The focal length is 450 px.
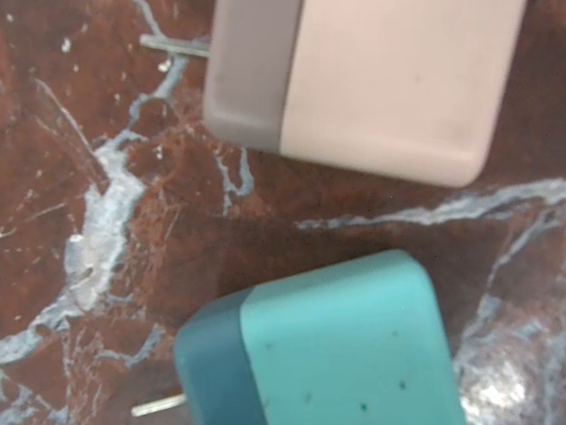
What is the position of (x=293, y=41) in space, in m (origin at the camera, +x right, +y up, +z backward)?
(0.001, 0.024, -0.071)

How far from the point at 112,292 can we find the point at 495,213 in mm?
87

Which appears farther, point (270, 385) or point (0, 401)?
point (0, 401)

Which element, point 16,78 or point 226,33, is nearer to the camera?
point 226,33

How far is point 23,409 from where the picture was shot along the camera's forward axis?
112 millimetres

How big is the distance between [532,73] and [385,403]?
6.7cm

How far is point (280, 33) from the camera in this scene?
7.2 centimetres

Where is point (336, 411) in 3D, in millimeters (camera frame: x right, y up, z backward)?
(9, -31, -74)

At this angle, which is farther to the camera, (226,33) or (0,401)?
(0,401)

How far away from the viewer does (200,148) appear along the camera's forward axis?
0.335ft

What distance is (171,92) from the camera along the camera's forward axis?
10.2 cm

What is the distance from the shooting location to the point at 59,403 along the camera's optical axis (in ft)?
0.362

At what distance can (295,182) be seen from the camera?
100mm

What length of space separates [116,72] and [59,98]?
1.5 cm

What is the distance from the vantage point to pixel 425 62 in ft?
0.231

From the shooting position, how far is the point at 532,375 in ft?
0.314

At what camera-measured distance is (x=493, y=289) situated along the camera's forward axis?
0.096 meters

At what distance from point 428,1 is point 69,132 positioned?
8.1 cm

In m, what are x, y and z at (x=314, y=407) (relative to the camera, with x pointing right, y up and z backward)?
(0.005, -0.031, -0.074)

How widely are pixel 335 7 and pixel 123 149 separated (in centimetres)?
5.8

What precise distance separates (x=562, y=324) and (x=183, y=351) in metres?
0.077
